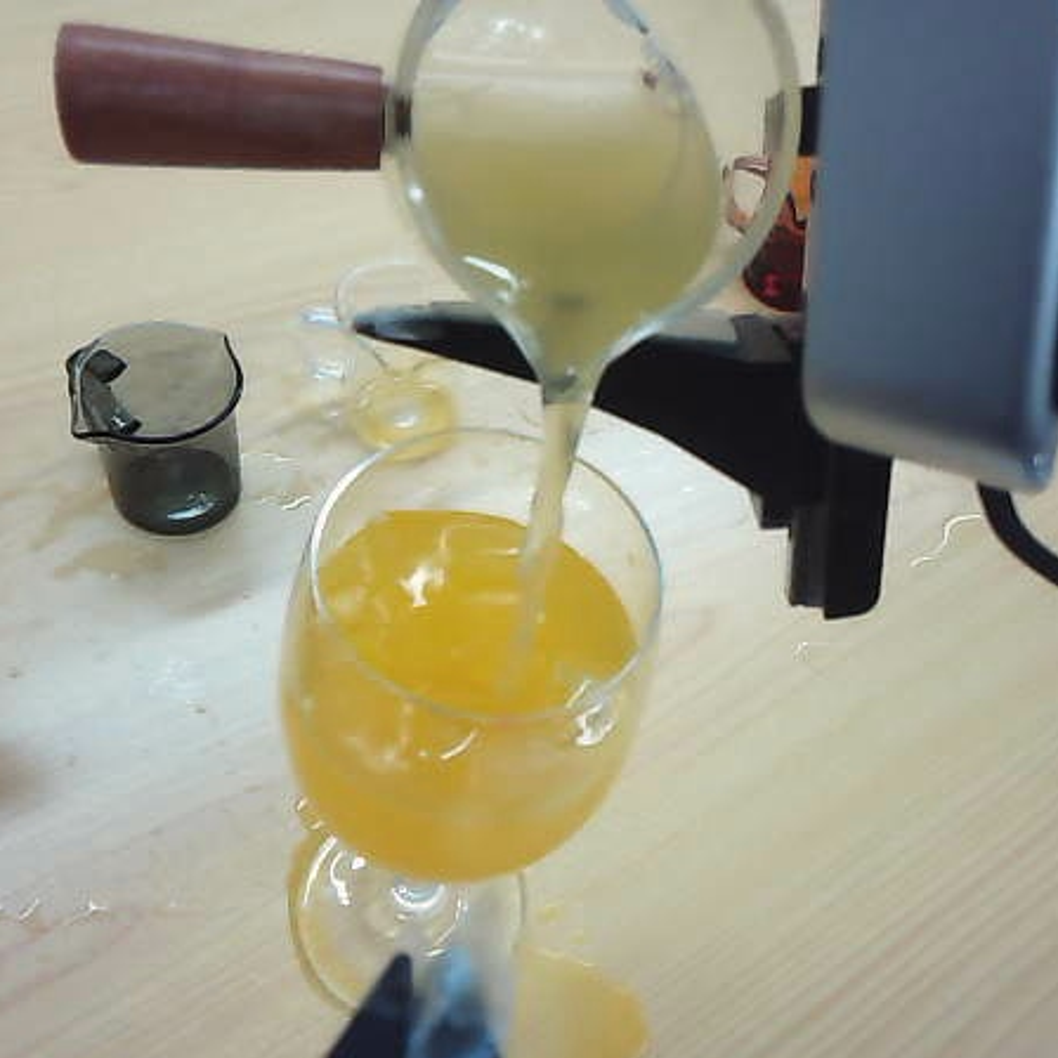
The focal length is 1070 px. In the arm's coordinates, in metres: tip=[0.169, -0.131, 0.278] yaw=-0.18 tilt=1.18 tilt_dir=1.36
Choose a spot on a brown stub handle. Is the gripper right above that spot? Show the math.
Brown stub handle: pixel (142, 100)
Going straight down, the gripper lands: below the picture
Error right in the picture: about -0.049 m
Error up in the picture: about 0.114 m
Picture right, in the arm's axes = (cos(yaw), sin(yaw)) = (cos(-0.18), sin(-0.18)) = (0.984, -0.179)
Picture up, in the arm's axes = (-sin(yaw), cos(yaw)) = (0.179, 0.984)
Move = error right * picture right + error up * picture up = -0.049 * (0.984, -0.179) + 0.114 * (0.179, 0.984) = (-0.028, 0.121) m
Goal = tip + move = (0.169, -0.131) + (-0.028, 0.121) = (0.141, -0.010) m
Distance to move = sqrt((-0.028)^2 + 0.121^2) = 0.124 m
Lined up (within 0.02 m)? 0.124 >= 0.02, so no
